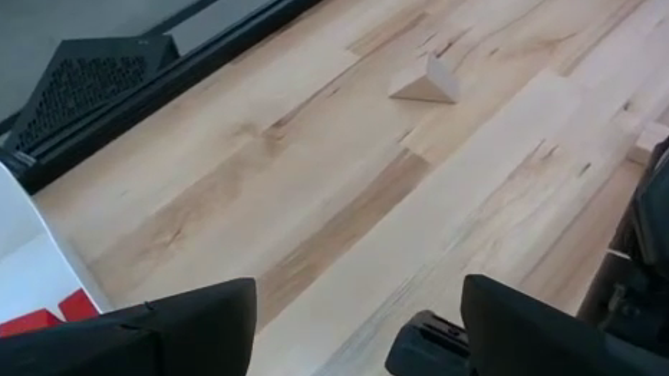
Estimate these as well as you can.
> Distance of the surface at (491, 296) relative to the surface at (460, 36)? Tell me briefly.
roughly 0.406 m
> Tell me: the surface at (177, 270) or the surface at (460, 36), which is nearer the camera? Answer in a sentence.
The surface at (177, 270) is closer.
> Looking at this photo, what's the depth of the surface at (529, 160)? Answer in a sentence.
I'd estimate 0.361 m.
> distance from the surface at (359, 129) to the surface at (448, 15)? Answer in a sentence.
The distance is about 0.174 m.
